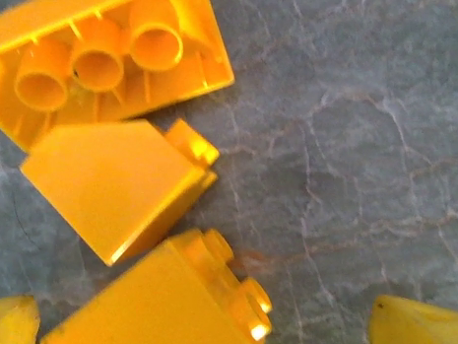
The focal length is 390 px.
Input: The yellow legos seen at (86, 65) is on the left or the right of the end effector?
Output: left
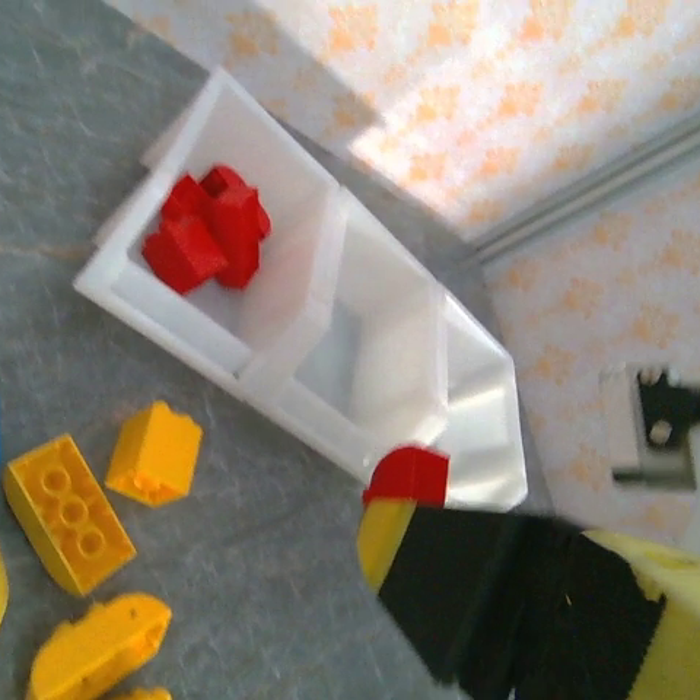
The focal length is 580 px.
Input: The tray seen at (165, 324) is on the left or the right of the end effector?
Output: left
